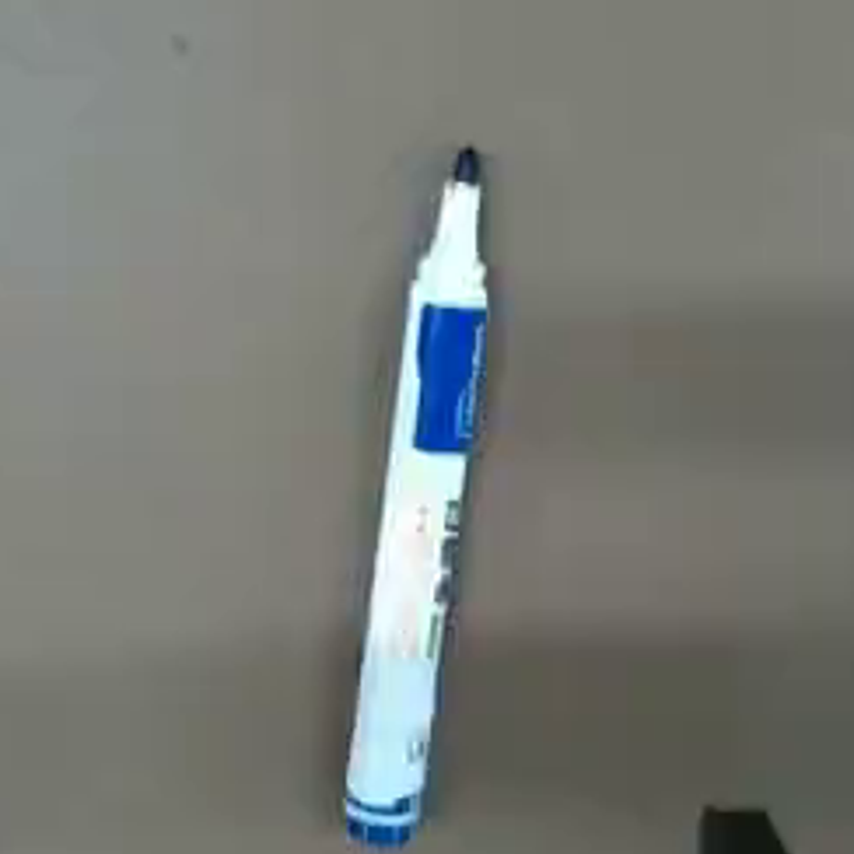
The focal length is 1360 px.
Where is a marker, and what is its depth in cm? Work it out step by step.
Location: (446, 323)
Edge pixels: (380, 846), (469, 152)
Size in the image = sqrt((469 - 380)^2 + (846 - 152)^2) = 700 px
Real size: about 13.7 cm
Distance = focal length * real size / size in the image = 1360 * 13.7 / 700 = 26.6 cm
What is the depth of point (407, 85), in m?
0.263
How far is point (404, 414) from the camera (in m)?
0.261
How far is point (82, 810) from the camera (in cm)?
27.7
